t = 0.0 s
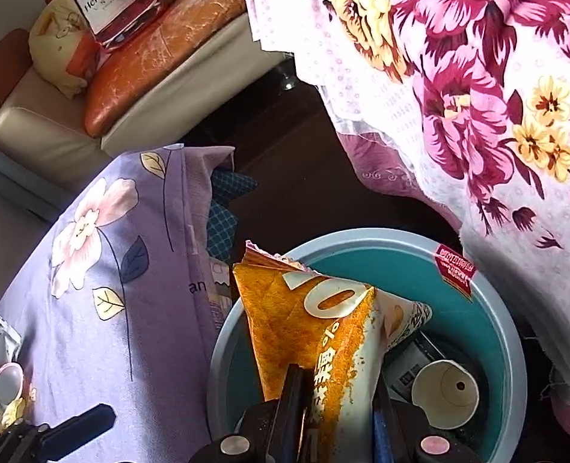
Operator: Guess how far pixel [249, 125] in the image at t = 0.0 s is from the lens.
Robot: Pixel [249, 125] in the image at t = 0.0 s sits 1235 millimetres from the camera.
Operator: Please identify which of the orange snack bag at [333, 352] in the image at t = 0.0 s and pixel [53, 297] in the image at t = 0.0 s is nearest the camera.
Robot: Comparing the orange snack bag at [333, 352] in the image at t = 0.0 s with pixel [53, 297] in the image at t = 0.0 s, the nearer to the camera is the orange snack bag at [333, 352] in the image at t = 0.0 s.
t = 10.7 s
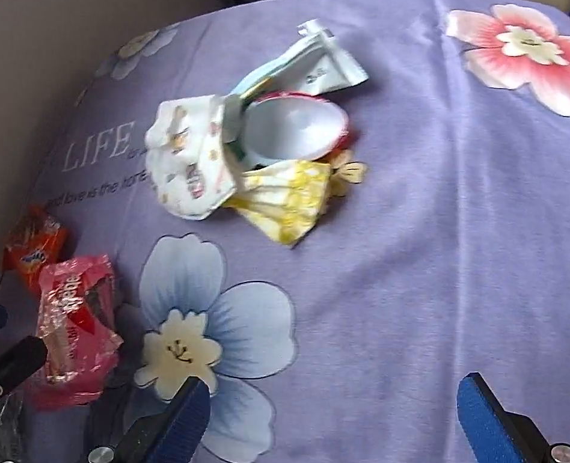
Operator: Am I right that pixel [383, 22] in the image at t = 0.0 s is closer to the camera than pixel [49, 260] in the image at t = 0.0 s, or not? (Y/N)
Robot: Y
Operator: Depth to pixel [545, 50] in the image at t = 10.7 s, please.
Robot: Pixel [545, 50] in the image at t = 10.7 s has a depth from the camera of 237 millimetres.
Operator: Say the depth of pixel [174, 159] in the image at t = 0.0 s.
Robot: Pixel [174, 159] in the image at t = 0.0 s appears at a camera distance of 440 millimetres.
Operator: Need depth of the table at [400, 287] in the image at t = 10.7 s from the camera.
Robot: The distance between the lens and the table at [400, 287] in the image at t = 10.7 s is 202 millimetres.
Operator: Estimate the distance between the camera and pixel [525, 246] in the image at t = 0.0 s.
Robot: Relative to the camera, pixel [525, 246] in the image at t = 0.0 s sits at a depth of 200 millimetres.
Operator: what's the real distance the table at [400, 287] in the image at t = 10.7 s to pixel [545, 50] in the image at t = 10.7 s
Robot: Between the table at [400, 287] in the image at t = 10.7 s and pixel [545, 50] in the image at t = 10.7 s, the distance is 254 millimetres.
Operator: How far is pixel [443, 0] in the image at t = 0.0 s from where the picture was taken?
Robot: The scene depth at pixel [443, 0] in the image at t = 0.0 s is 183 millimetres.
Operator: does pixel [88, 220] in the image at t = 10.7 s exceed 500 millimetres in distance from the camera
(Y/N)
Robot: N
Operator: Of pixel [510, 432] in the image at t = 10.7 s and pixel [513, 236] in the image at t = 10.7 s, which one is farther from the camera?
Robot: Looking at pixel [513, 236] in the image at t = 10.7 s and pixel [510, 432] in the image at t = 10.7 s, the one further back is pixel [513, 236] in the image at t = 10.7 s.
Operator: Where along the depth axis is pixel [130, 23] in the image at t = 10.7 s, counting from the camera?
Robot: The z-distance from the camera to pixel [130, 23] in the image at t = 10.7 s is 615 millimetres.
